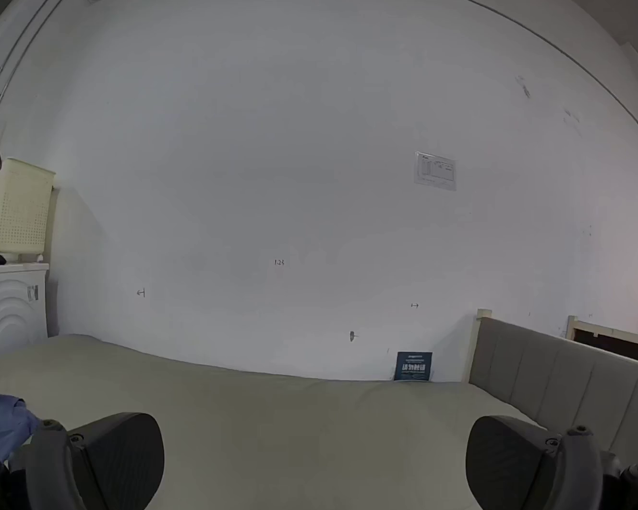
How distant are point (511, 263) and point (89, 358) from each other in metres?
2.018

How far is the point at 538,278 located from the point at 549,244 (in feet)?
0.731

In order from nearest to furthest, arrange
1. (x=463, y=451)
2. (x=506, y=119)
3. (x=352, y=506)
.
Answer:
(x=352, y=506)
(x=463, y=451)
(x=506, y=119)

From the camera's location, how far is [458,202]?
3.902ft

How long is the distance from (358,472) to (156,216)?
123.1 centimetres

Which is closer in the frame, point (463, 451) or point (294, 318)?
point (463, 451)

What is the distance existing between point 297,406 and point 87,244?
1275mm

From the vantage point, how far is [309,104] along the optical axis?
116.4 centimetres

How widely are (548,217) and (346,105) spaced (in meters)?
1.304

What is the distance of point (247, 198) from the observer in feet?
3.694

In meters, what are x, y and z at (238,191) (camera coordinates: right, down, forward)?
(-0.344, -0.278, 1.125)

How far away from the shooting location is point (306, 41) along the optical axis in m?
1.179

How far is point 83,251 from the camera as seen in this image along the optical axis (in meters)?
1.063

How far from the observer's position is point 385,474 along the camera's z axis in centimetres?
45.7

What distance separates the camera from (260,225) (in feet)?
3.687

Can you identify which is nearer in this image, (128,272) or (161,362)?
(161,362)

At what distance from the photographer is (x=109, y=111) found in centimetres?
109.9

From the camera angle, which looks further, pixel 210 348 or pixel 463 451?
pixel 210 348

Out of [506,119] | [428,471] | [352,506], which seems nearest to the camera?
[352,506]

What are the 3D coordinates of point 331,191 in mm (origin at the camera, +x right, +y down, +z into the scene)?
(55, -274, 1150)

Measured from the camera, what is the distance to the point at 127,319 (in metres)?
1.060

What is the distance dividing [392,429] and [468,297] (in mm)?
777

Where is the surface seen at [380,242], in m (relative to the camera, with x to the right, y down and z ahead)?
(0.263, -0.058, 1.153)
